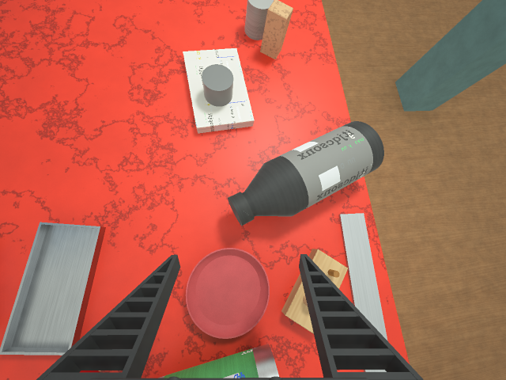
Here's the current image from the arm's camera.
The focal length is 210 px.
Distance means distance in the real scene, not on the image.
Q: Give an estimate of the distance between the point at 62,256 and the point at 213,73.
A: ~23.3 centimetres
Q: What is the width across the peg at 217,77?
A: ~3.3 centimetres
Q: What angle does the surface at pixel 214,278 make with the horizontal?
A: ~0 degrees
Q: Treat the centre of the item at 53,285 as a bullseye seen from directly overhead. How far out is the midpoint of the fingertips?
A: ~16.0 centimetres
